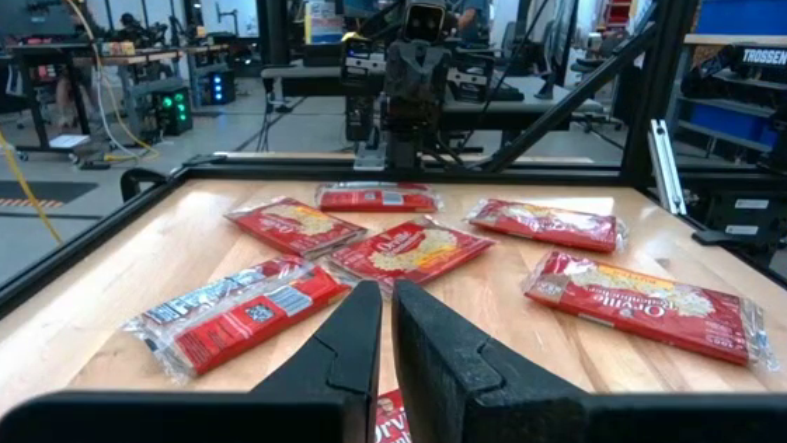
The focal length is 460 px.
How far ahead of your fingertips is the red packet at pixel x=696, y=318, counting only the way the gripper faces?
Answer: 8.9 inches
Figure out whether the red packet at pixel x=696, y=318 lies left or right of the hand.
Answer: right
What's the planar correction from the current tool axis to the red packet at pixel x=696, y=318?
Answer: right: 10.9 inches / down: 5.5 inches
